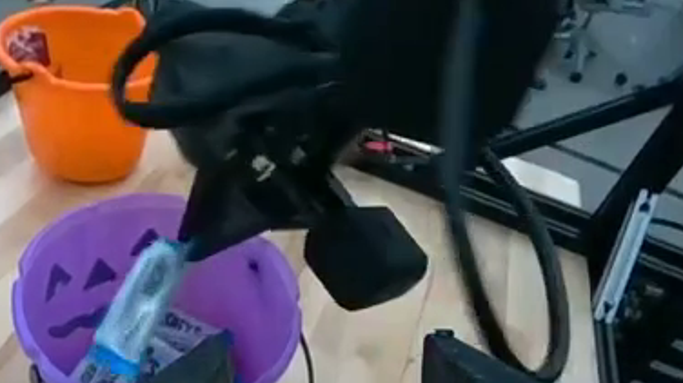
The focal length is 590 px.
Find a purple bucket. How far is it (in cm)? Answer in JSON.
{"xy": [240, 285], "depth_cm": 44.1}
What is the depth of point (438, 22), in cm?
17.8
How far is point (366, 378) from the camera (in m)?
0.512
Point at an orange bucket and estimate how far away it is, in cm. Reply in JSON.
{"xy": [82, 140], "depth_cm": 56.0}
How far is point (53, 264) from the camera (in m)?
0.384
